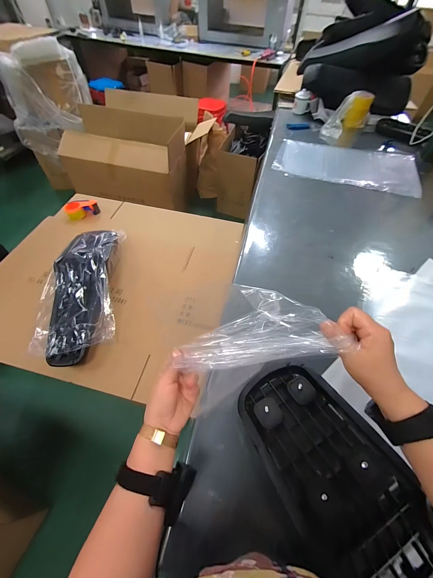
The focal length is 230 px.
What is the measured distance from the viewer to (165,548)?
15.21 inches

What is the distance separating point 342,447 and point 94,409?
1.230 m

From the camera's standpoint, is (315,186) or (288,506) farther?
(315,186)

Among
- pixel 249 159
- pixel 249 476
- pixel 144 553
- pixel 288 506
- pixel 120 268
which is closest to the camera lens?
pixel 144 553

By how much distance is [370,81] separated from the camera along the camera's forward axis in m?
1.395

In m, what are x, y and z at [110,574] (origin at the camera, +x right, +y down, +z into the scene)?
(-0.114, 0.307, 0.250)

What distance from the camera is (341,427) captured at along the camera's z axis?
0.410m

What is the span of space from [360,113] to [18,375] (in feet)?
7.099

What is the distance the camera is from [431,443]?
251mm

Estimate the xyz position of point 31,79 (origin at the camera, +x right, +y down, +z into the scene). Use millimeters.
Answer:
(-1222, -1385, 1535)

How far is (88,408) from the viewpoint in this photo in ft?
3.911

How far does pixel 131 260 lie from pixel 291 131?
1.153 m

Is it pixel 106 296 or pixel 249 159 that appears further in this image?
pixel 249 159

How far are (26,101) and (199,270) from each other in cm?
183.6

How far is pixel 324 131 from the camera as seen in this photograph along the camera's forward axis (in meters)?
1.256

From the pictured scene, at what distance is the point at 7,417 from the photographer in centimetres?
103.6

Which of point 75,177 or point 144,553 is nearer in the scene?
point 144,553

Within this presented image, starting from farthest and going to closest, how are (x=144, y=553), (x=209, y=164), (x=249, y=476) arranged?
(x=209, y=164)
(x=249, y=476)
(x=144, y=553)

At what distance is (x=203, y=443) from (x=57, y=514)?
3.712 feet

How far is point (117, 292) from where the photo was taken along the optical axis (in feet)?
3.051

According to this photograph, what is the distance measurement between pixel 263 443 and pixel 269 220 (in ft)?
2.467

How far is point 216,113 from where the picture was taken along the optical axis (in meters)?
2.141

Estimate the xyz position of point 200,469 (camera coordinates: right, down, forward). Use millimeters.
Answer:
(-31, 347, 447)
